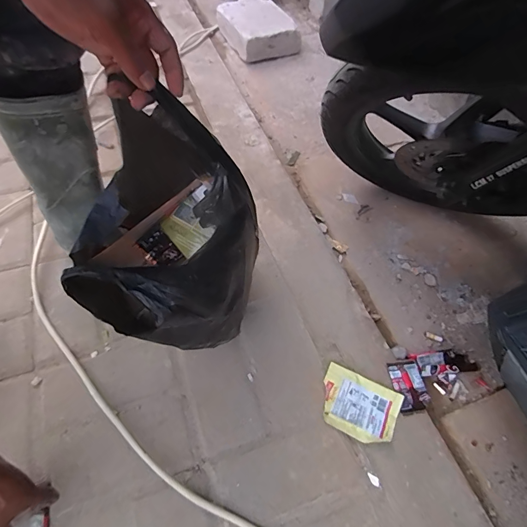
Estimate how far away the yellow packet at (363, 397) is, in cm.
58.0
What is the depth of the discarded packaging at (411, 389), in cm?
60.2
